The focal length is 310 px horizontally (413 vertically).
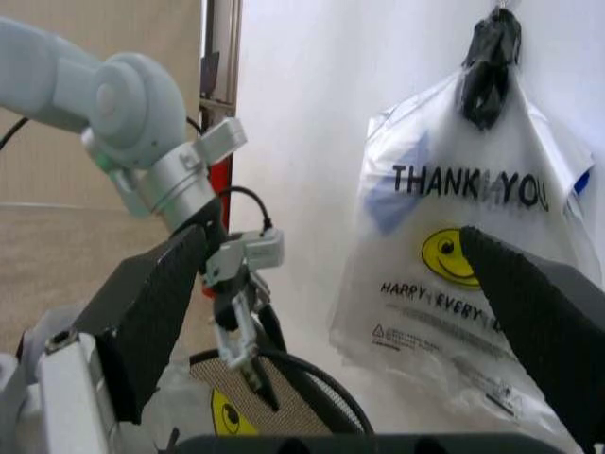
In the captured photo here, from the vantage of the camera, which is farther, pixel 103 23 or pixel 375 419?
pixel 103 23

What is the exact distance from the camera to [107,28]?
182.8 centimetres

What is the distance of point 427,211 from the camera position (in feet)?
1.48

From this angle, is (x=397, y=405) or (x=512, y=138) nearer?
(x=512, y=138)

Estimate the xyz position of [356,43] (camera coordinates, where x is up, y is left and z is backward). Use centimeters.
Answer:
(28.0, -11.7, -61.4)

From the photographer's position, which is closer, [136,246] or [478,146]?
[478,146]

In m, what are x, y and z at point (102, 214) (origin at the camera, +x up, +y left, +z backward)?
(0.077, 1.226, -1.913)

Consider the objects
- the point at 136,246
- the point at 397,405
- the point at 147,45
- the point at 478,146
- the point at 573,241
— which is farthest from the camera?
the point at 147,45

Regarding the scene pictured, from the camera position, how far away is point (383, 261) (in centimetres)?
47.8

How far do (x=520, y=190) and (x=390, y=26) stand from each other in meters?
0.31

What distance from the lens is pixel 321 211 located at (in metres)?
0.70

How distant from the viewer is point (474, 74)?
40.6cm

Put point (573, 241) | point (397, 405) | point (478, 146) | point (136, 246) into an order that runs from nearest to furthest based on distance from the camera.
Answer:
point (573, 241)
point (478, 146)
point (397, 405)
point (136, 246)

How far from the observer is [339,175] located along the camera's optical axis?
655 millimetres

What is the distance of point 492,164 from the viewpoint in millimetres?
414

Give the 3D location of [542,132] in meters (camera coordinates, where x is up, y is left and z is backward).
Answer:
(0.087, -0.288, -0.358)

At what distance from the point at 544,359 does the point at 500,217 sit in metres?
0.38

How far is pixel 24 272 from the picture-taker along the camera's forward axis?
3.660 ft

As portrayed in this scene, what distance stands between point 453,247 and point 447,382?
5.97 inches

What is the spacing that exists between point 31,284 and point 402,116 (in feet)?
4.12

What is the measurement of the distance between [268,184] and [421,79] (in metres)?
0.47

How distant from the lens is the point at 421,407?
51.0 cm

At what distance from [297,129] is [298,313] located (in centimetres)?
34.6
